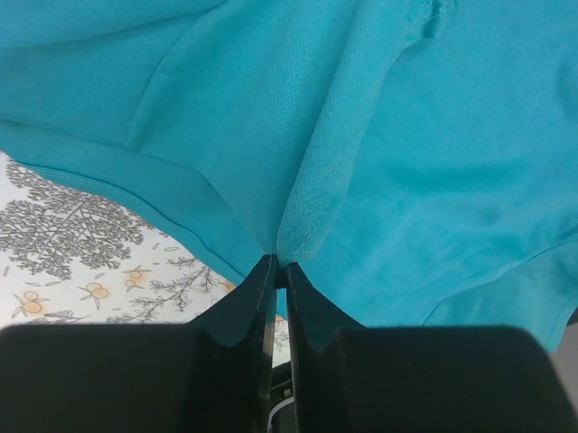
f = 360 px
Input: The surface at (127, 184) from the surface at (51, 271), distance?
Options: 9.0 cm | 12.7 cm
Output: 9.0 cm
Input: The surface at (327, 277) from the surface at (78, 139), distance?
Options: 48.7 cm | 16.6 cm | 23.7 cm | 34.0 cm
Output: 16.6 cm
Input: The surface at (179, 53) from the surface at (353, 269), distance?
Options: 16.3 cm | 5.7 cm | 9.6 cm | 27.4 cm
Output: 16.3 cm
Input: Give me the range from the camera to the surface at (78, 139).
Options: 28.1 cm | 6.8 cm | 10.9 cm | 17.5 cm
Output: 17.5 cm
Input: So how far away from us is the surface at (41, 308) in this picture?
Options: 48.7 cm | 24.1 cm
Output: 24.1 cm
